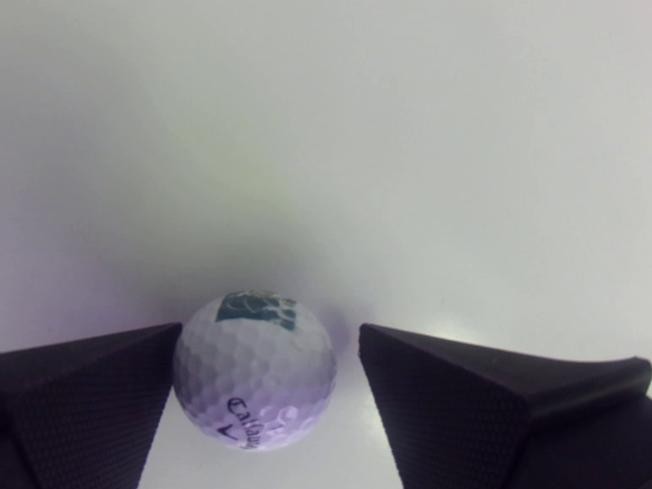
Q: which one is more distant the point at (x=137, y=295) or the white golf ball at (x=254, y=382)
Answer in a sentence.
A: Of the point at (x=137, y=295) and the white golf ball at (x=254, y=382), the one sitting further away is the point at (x=137, y=295).
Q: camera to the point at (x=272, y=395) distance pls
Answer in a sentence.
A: The distance between the lens and the point at (x=272, y=395) is 8.9 cm.
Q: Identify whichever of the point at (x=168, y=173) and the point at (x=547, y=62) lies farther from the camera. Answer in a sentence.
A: In this photo, of the point at (x=168, y=173) and the point at (x=547, y=62), the more distant one is the point at (x=547, y=62).
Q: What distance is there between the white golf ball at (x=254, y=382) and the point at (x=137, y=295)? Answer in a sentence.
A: The 3D distance between the white golf ball at (x=254, y=382) and the point at (x=137, y=295) comes to 5.3 cm.
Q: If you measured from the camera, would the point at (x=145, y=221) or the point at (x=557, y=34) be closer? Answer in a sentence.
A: Out of the point at (x=145, y=221) and the point at (x=557, y=34), closest to the camera is the point at (x=145, y=221).
